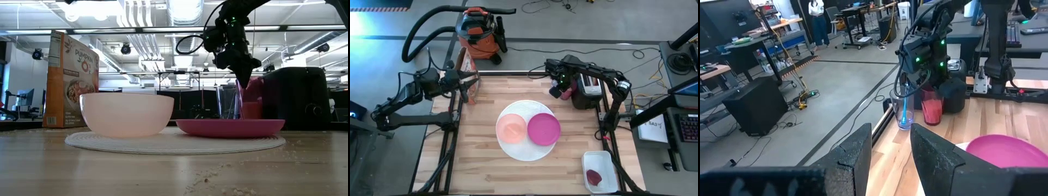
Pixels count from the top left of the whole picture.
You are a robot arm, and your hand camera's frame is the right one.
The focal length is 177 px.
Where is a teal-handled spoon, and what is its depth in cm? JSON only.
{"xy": [903, 111], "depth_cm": 62.5}
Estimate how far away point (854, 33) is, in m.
4.929
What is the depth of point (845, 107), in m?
2.375
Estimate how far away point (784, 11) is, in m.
4.417
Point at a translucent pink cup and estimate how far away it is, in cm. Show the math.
Location: (931, 110)
Opposite edges: (922, 105), (942, 105)
Size in the image = 942 - 922 = 20 px
Actual size: about 7.2 cm
Depth = focal length * actual size / size in the image = 177 * 7.2 / 20 = 63.7 cm
